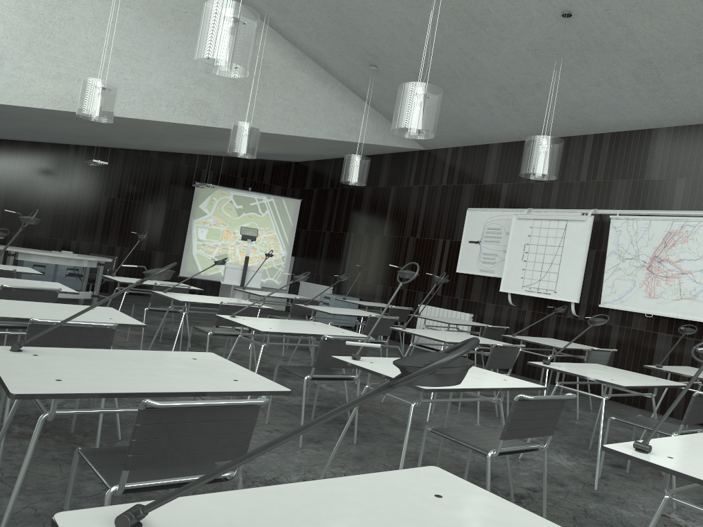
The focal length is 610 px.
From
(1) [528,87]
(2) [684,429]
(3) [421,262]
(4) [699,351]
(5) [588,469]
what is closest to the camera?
(4) [699,351]

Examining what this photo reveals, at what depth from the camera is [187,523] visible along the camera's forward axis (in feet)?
3.41

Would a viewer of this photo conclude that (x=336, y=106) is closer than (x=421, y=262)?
Yes

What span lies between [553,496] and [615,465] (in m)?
1.12

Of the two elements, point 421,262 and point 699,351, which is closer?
point 699,351

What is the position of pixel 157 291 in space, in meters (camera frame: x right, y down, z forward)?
(-1.77, 0.25, 5.54)

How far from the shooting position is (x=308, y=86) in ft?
28.9

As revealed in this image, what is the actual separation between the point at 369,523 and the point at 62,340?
217cm

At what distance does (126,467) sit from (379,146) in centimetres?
865

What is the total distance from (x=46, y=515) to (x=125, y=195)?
31.6 feet

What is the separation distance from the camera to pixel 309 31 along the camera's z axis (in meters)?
8.09

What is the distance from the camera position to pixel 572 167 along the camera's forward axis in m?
7.97

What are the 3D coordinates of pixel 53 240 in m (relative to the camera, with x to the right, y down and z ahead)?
(-5.19, -0.40, 10.59)

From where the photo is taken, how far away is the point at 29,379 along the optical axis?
1.81 m

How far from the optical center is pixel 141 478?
6.00 feet

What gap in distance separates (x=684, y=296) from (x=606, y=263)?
3.16 ft

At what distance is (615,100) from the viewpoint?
6989 millimetres

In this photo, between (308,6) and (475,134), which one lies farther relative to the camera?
(475,134)

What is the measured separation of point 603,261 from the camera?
293 inches

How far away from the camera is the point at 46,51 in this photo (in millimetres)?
6727

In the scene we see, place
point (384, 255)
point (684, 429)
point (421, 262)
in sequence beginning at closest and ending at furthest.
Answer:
point (684, 429) < point (421, 262) < point (384, 255)

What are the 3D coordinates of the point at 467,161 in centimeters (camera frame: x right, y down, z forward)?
(181, -158, 946)

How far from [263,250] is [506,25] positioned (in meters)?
6.57
